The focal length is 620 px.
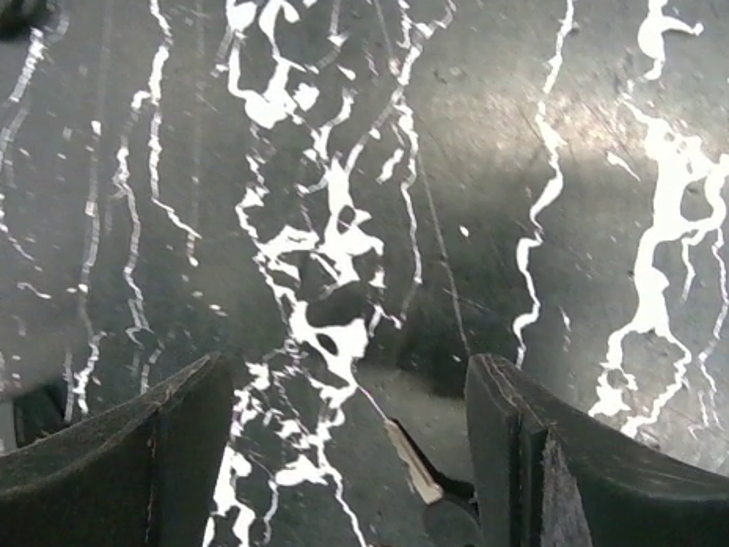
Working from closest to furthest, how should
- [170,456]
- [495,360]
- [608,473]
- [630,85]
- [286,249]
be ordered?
1. [608,473]
2. [170,456]
3. [495,360]
4. [630,85]
5. [286,249]

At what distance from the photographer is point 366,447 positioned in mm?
213

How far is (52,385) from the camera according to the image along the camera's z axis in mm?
243

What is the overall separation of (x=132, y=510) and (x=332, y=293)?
129 millimetres

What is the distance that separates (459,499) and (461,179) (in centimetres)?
10.7

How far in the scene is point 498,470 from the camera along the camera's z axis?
11.2 centimetres

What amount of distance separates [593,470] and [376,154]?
14.2 centimetres

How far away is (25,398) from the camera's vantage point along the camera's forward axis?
0.229m

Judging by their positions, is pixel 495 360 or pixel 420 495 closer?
pixel 495 360

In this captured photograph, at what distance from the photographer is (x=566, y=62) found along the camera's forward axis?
181mm

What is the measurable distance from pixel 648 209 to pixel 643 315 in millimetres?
32

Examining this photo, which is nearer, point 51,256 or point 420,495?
point 420,495

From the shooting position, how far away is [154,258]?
22.4 centimetres

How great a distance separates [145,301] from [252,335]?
0.043 m

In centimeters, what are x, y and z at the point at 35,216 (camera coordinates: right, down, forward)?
(-12.3, -2.1, 23.4)

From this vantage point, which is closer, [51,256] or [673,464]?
[673,464]

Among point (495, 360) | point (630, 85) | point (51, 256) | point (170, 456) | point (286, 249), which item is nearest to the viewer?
point (170, 456)

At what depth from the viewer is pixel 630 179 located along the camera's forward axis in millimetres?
181

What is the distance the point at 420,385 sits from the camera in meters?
0.205

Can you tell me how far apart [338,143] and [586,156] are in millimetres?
77

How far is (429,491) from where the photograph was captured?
210mm

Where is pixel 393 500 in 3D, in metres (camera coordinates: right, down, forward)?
(0.010, 0.080, 0.214)

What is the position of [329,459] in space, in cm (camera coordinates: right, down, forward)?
(-1.3, 6.6, 21.8)
